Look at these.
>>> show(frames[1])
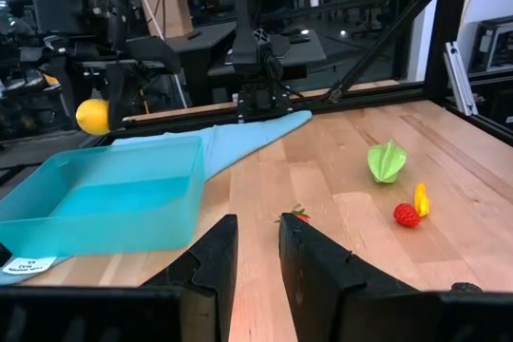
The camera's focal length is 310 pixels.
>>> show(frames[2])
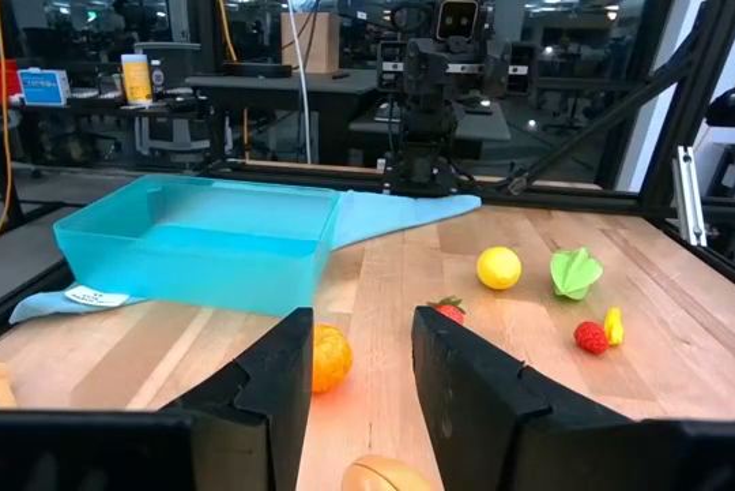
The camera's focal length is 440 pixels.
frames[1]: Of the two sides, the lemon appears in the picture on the left.
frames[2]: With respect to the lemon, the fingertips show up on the left side of the frame.
